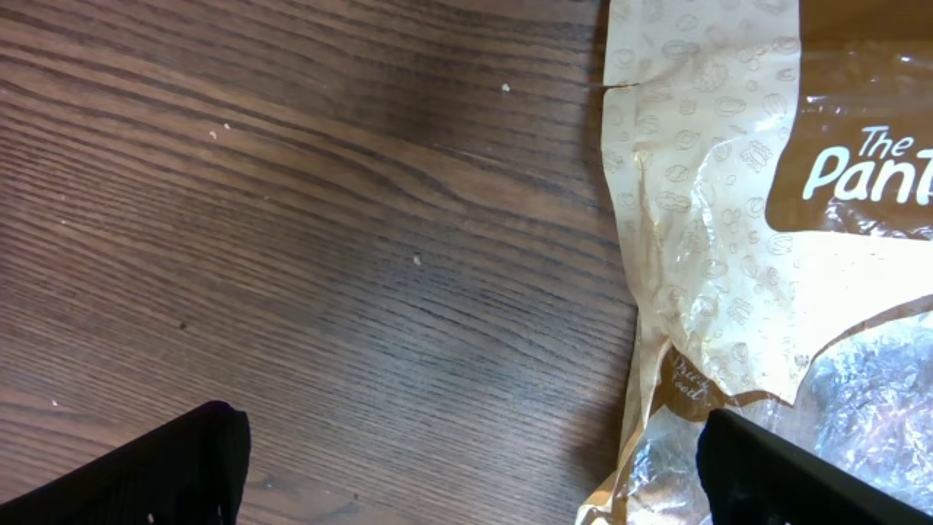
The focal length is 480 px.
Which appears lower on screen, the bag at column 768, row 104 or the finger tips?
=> In the picture, the finger tips appear lower than the bag at column 768, row 104.
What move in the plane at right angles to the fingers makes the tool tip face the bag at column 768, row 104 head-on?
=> Move 7.2 cm right and 5.7 cm up.
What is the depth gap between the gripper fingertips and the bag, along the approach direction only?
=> Around 4.5 cm forward.
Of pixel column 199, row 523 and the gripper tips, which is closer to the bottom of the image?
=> Pixel column 199, row 523 is closer to the bottom edge than the gripper tips.
